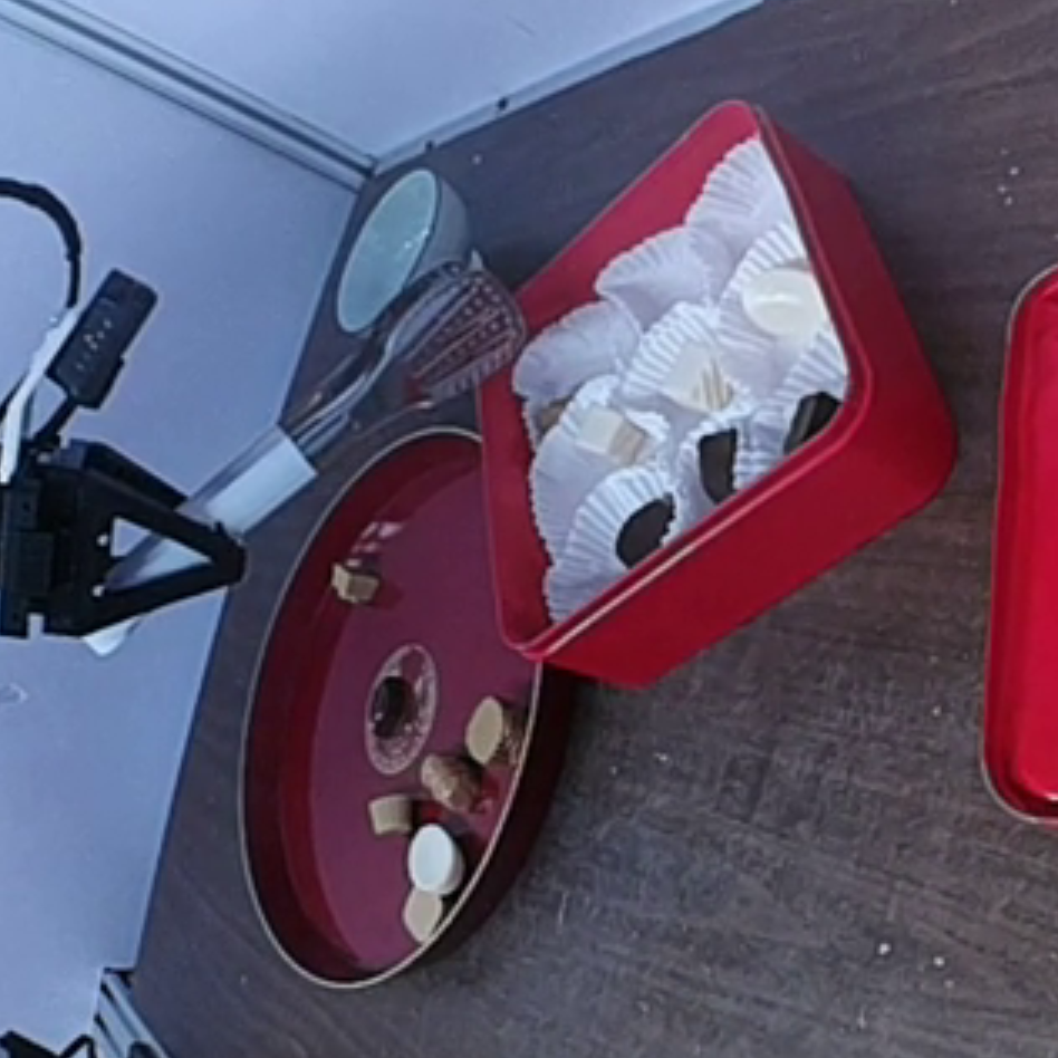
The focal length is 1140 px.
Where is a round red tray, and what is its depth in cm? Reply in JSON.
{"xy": [329, 878], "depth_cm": 60.3}
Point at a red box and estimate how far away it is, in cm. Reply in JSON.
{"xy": [885, 457], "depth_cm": 36.5}
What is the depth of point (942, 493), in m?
0.38
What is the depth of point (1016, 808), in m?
0.32
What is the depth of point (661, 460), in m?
0.47
